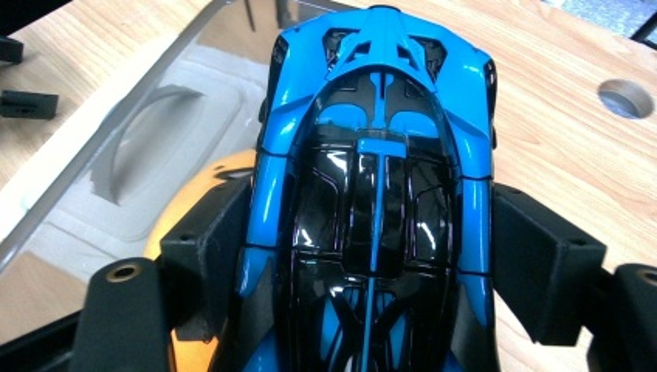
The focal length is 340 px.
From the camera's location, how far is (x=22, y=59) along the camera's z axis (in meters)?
0.356

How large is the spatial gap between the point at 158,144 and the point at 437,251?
0.964 ft

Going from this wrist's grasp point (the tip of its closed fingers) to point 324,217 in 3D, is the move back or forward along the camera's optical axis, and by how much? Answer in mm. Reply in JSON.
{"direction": "back", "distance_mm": 30}

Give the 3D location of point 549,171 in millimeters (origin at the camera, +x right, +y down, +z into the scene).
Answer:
(193, -12, 292)

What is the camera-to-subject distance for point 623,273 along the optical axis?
62 millimetres

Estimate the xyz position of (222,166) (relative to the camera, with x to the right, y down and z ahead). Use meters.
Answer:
(-0.060, -0.011, 0.192)

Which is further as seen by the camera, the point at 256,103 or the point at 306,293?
the point at 256,103

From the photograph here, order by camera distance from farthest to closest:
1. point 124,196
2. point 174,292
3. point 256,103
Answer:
point 256,103 > point 124,196 > point 174,292

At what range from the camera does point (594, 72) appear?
34.2 centimetres

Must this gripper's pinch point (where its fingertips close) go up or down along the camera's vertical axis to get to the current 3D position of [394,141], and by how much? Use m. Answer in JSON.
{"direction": "up", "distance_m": 0.018}

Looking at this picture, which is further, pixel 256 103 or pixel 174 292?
pixel 256 103

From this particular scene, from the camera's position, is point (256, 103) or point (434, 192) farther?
point (256, 103)

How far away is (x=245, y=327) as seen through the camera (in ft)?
0.245

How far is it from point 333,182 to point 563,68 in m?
0.374

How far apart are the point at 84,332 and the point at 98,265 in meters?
0.256

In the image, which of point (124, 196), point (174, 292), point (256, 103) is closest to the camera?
point (174, 292)

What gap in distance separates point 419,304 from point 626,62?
0.424 m

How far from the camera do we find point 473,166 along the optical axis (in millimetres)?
85

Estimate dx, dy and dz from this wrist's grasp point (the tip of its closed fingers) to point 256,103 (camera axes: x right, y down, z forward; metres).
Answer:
(-0.078, -0.086, 0.214)

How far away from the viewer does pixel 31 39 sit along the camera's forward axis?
36.9 cm

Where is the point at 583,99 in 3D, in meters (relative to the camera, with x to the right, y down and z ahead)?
(0.250, -0.084, 0.326)

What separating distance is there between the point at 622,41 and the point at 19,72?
638 mm

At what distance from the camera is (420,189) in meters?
0.083

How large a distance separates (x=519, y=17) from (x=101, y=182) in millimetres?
463

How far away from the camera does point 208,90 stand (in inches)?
13.15

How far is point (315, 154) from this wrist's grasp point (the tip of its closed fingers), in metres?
0.032

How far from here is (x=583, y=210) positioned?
0.275 metres
